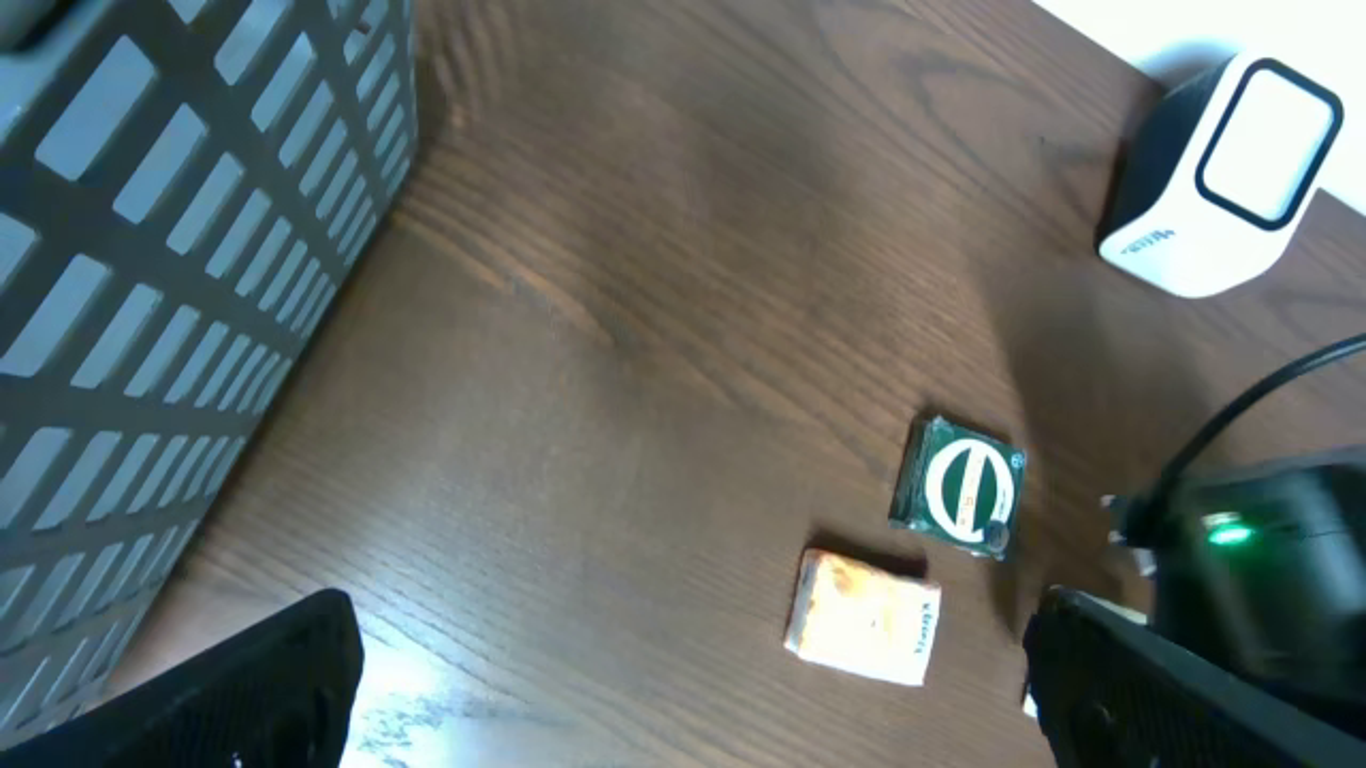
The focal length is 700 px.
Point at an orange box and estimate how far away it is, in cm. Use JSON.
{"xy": [865, 619], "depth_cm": 35.0}
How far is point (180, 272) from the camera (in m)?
0.187
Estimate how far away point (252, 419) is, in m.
0.303
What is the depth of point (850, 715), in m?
0.373
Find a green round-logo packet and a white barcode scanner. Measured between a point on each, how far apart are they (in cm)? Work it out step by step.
Green round-logo packet: at (965, 487), depth: about 38.1 cm
White barcode scanner: at (1217, 171), depth: about 39.7 cm
Gap across the image: about 23.7 cm
Depth gap = 39.7 - 38.1 = 1.6 cm
Straight-line distance = sqrt(gap across the image^2 + depth gap^2) = sqrt(23.7^2 + 1.6^2) = 23.8 cm
